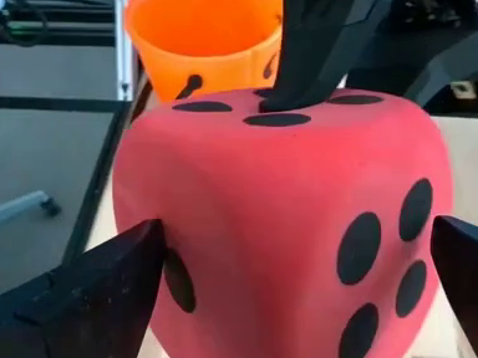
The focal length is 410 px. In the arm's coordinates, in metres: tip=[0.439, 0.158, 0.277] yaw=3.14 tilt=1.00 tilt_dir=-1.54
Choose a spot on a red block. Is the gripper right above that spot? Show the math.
Red block: pixel (298, 197)
Spot straight below the gripper: (307, 241)
Error right in the picture ≈ -0.003 m
Error up in the picture ≈ -0.006 m (as if seen from straight overhead; perspective puts the point's pixel above the landing spot)
Picture right, in the arm's axes = (cos(yaw), sin(yaw)) = (cos(3.14), sin(3.14)) = (-1.000, 0.002)
Picture up, in the arm's axes = (-sin(yaw), cos(yaw)) = (-0.002, -1.000)
Move = error right × picture right + error up × picture up = -0.003 × (-1.000, 0.002) + (-0.006) × (-0.002, -1.000) = (0.003, 0.006) m
Target = tip + move = (0.439, 0.158) + (0.003, 0.006) = (0.442, 0.164) m
Distance to move = √(0.003² + 0.006²) = 0.007 m
Lined up (within 0.02 m)? 0.007 < 0.02, so yes
